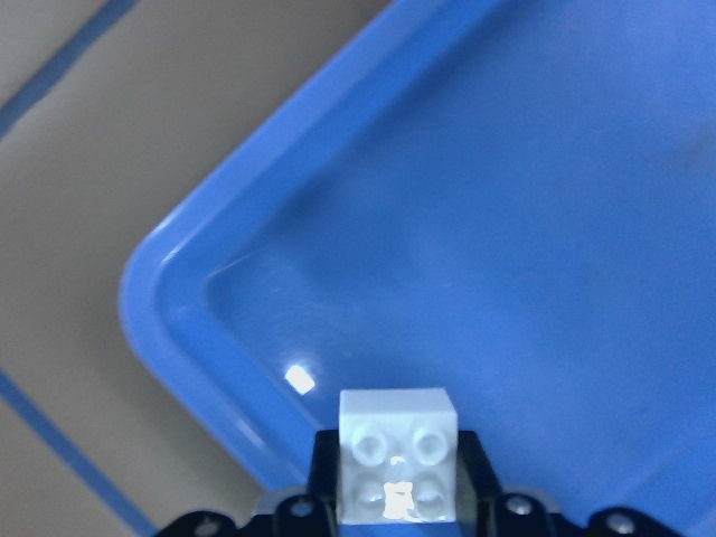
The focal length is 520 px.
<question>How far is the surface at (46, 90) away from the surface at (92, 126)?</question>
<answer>2.5 cm</answer>
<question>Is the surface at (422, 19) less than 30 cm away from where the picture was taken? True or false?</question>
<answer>true</answer>
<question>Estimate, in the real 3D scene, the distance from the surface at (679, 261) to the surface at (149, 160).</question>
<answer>23.4 cm</answer>
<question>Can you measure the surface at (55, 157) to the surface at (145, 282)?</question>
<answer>6.8 cm</answer>
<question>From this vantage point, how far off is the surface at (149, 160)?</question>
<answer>22.4 cm</answer>
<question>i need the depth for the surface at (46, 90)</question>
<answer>22.3 cm</answer>
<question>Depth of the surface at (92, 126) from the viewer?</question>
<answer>22.4 cm</answer>
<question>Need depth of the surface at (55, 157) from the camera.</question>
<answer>22.6 cm</answer>
